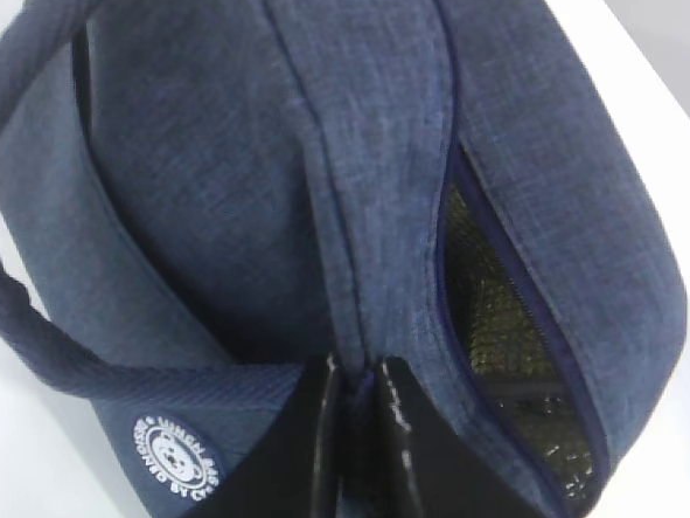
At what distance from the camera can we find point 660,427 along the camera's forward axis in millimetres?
397

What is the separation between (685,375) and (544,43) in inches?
14.96

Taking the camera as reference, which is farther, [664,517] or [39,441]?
[664,517]

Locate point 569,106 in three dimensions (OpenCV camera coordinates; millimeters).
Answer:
(56, -38, 144)

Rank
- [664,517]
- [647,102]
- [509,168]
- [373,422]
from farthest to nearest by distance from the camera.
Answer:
[647,102] → [664,517] → [509,168] → [373,422]

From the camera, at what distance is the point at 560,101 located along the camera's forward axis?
0.470 feet

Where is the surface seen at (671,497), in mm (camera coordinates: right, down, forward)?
(212, 155, 379)

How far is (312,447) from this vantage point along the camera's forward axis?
0.084 metres

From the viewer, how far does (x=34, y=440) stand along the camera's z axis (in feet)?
0.718

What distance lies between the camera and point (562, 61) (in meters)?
0.144

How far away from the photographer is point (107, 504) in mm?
222

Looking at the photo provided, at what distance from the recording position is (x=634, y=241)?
0.483ft

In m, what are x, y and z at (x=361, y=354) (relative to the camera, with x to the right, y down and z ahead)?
(0.003, 0.017, 0.103)

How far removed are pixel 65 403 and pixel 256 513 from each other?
7.44 inches

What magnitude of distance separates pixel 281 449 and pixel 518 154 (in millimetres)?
94

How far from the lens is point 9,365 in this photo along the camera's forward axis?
0.223 metres

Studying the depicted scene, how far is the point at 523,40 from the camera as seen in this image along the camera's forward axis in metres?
0.142

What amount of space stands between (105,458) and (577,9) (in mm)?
562

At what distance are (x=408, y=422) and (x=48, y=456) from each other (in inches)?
7.24

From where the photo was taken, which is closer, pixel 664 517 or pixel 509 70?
pixel 509 70

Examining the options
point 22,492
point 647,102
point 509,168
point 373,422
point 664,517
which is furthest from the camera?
point 647,102

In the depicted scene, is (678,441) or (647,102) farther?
(647,102)

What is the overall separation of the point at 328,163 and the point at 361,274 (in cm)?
2.0
